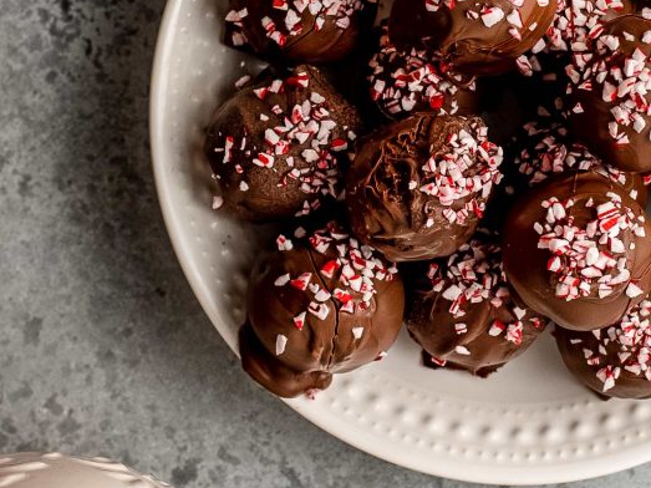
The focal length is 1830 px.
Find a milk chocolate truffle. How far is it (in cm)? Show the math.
Pixel: (318, 311)
Edge pixels: (252, 376), (376, 254)
Apparent size = sqrt((376 - 252)**2 + (376 - 254)**2) = 174 px
True size ~ 4.6 cm
Distance from the camera = focal length * true size / apparent size = 1830 * 4.6 / 174 = 48.4 cm
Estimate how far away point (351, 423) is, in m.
0.52
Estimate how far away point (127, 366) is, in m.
0.54
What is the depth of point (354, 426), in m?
0.52
